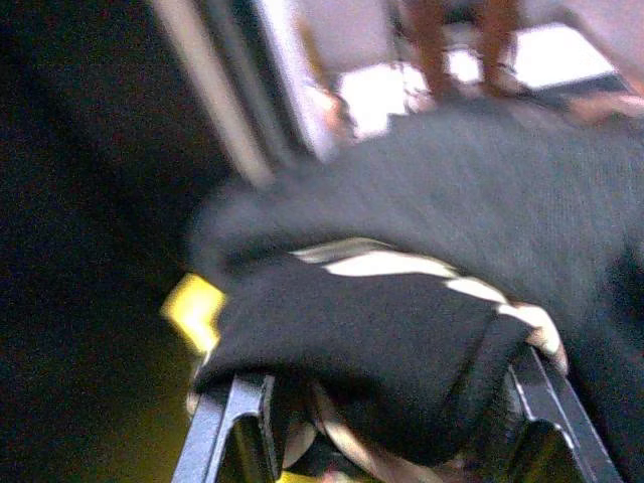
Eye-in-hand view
From the point at [549, 327], how far is the point at [479, 413]? In centimetres, please. Return JSON.
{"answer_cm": 2.0}
From the point at [496, 290], how far is the point at [332, 213]? In centimetres, please. Return JSON.
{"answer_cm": 4.2}
From the point at [345, 265], how far is the point at [416, 423]? In centimetres, please. Return JSON.
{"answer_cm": 3.4}
What distance is the point at [479, 413] from the camera at? In centimetres, please. Return JSON.
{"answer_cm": 6.8}
What is the distance between the camera and the point at [416, 423]? In centimetres, please. Return JSON.
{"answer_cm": 6.5}
Can you tell how far the point at [332, 213] is from the camera? In centimetres, please. Return JSON.
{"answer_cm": 10.2}
How much distance separates the camera from the point at [345, 265]? In centimetres, please. Return JSON.
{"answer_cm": 8.7}
Depth reading at the point at [475, 279]? In centimetres, please. Return JSON.
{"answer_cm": 8.6}
